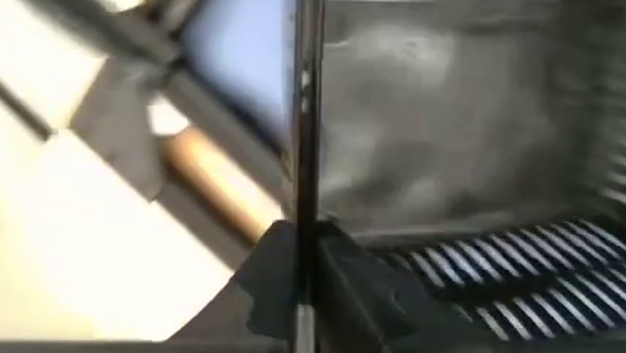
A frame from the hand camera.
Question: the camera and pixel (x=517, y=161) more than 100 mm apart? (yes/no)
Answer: yes

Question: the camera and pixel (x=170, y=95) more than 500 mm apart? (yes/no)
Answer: no

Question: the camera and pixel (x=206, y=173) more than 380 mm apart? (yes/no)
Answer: no

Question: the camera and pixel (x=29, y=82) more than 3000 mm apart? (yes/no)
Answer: no

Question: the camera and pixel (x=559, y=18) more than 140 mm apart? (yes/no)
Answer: yes

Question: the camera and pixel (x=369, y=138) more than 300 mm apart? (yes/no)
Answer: no

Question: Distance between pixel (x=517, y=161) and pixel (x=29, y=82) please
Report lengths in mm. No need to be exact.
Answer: 1482

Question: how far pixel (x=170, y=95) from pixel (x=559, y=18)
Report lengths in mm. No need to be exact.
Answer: 161

